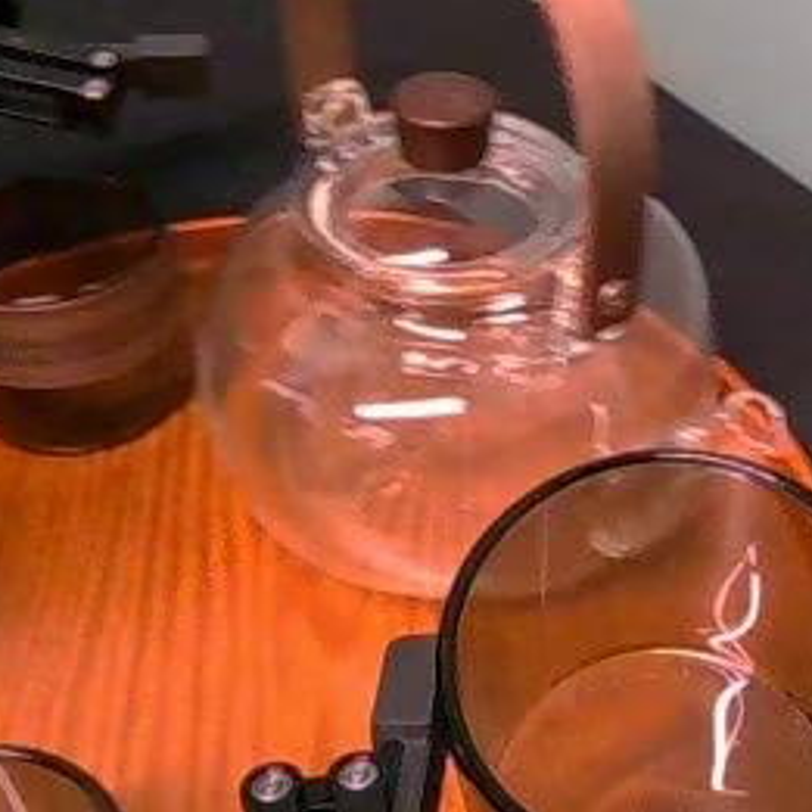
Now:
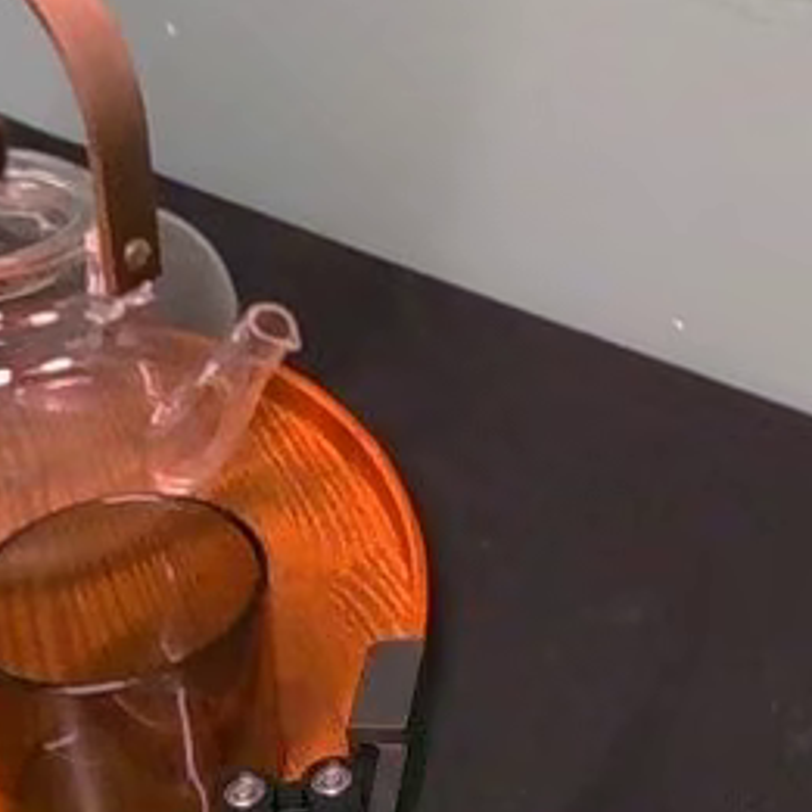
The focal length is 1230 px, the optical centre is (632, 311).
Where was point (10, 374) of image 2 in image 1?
[463, 404]
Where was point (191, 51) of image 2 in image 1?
out of view
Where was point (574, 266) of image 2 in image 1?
out of view
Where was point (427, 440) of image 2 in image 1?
out of view
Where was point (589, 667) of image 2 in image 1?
out of view
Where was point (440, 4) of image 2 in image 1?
out of view
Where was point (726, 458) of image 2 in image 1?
out of view
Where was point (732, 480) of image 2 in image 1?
out of view
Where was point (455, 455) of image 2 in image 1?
out of view
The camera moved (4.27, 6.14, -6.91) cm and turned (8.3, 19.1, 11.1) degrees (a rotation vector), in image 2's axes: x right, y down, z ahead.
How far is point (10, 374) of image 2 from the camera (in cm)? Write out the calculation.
In image 1: (463, 404)
Lens distortion: small
Without the rotation = (463, 404) rotated by (-8.3, -19.1, -11.1) degrees = (43, 686)
Shift in y = 686 − 374 = 312 px
Pixels from centre = 686 − 311 = 375 px
Depth = (focal length × move down − pixels from centre × move ahead) ÷ shift = (1230 × 6.14 − 375 × (-6.91)) ÷ 312 = (7552.2 − (-2591.25)) ÷ 312 = 10143.45 ÷ 312 = 32.5 cm
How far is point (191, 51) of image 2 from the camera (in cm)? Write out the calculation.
In image 1: out of view, so can't triangulate
Depth ≈ 59.5 cm
